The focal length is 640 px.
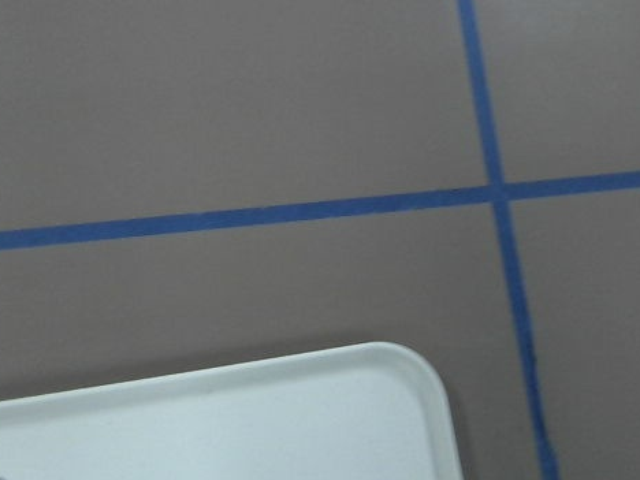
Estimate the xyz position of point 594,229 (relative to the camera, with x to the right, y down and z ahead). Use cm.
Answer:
(15.6, -0.6, 35.6)

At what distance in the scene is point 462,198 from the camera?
13.98 inches

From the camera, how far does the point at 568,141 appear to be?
14.31 inches

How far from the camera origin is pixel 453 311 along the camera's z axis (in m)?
0.344

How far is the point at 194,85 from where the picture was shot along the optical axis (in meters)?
0.358

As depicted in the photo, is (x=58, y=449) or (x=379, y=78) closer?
(x=58, y=449)

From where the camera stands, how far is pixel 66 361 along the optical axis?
33.1cm

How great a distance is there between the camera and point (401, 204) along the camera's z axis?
0.353 m

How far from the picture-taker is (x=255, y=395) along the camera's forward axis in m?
0.331

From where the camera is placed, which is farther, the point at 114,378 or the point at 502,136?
the point at 502,136

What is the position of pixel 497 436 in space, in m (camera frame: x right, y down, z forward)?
(0.094, 0.104, 0.335)

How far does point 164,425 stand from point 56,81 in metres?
0.194

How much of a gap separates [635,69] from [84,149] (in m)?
0.323

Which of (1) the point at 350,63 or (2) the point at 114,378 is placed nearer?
(2) the point at 114,378

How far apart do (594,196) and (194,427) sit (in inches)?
9.97

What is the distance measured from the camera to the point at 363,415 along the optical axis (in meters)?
0.332

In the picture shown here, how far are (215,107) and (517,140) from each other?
174 millimetres

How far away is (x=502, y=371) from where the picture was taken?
13.40 inches

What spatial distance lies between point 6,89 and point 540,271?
31.0 cm

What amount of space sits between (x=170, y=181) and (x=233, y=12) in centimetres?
10.5

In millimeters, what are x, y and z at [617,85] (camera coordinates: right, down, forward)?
(178, -93, 371)
